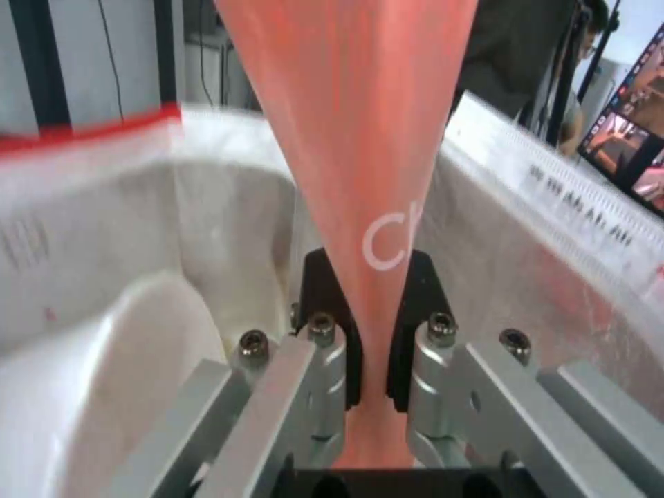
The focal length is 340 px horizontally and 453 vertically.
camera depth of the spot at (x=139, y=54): 95.2 cm
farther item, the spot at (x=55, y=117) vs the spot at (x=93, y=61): the spot at (x=93, y=61)
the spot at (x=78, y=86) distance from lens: 72.0 cm
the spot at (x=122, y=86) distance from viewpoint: 88.9 cm
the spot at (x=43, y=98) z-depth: 63.5 cm
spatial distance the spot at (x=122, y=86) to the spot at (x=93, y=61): 11.8 cm
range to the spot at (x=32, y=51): 60.1 cm
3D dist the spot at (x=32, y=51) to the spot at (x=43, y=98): 6.3 cm
